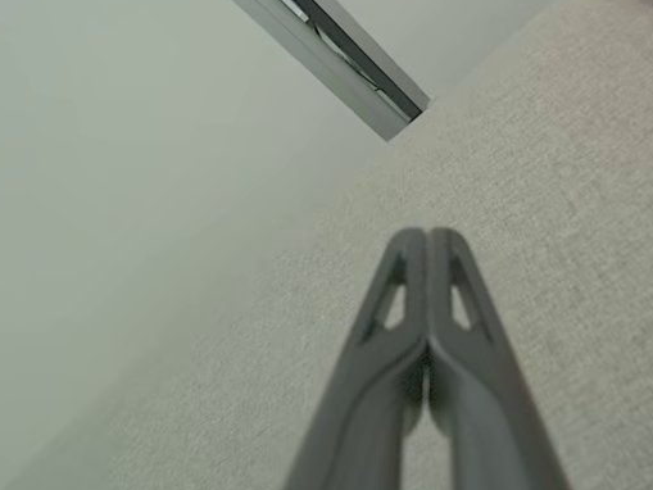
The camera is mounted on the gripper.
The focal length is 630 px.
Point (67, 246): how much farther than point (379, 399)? Point (67, 246) is farther from the camera than point (379, 399) by 0.800 m.
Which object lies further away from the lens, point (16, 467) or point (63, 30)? Depth comparison of point (16, 467) and point (63, 30): the farther is point (16, 467).
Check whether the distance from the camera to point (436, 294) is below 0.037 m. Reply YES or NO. NO
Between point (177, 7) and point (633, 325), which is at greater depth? Of point (177, 7) and point (633, 325), the camera is farther from point (177, 7).
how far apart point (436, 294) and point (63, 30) The real-world distance between point (436, 294) and point (63, 30) is approximately 0.739 m.
